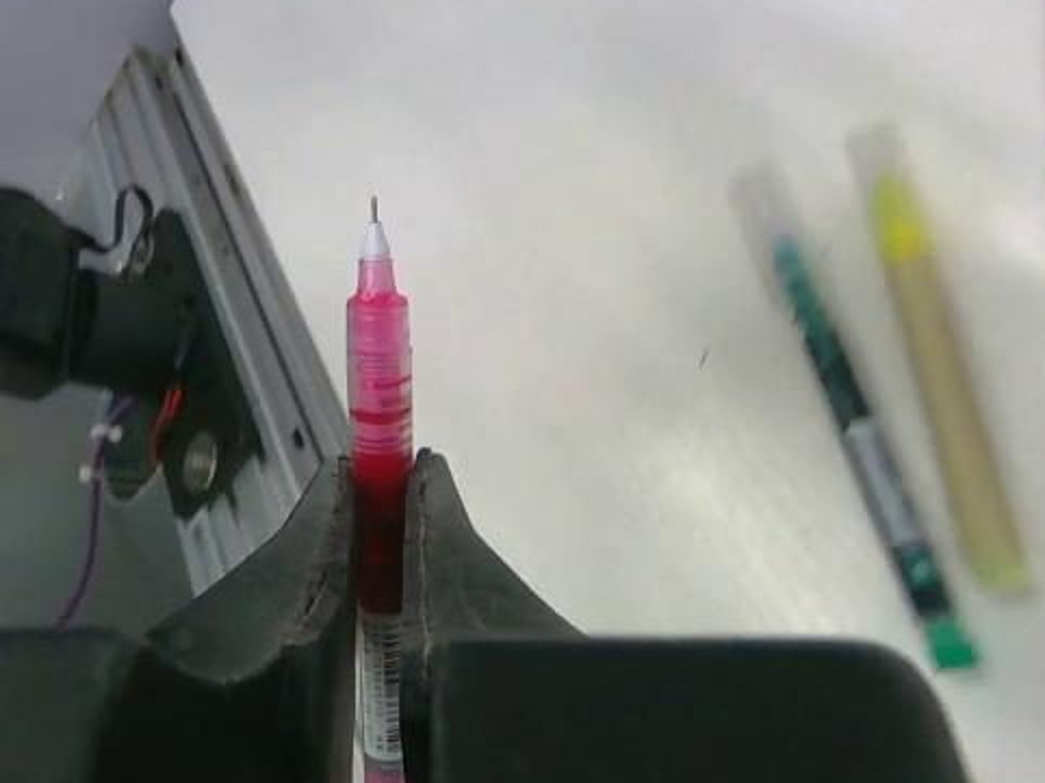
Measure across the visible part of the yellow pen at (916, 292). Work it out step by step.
Actual size ≈ 12.2 cm
Edge pixels: (868, 128), (1005, 592)
Apparent size = sqrt((1005 - 868)^2 + (592 - 128)^2) = 484 px
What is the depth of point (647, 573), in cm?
25.1
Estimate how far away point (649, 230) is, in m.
0.28
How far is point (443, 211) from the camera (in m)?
0.35
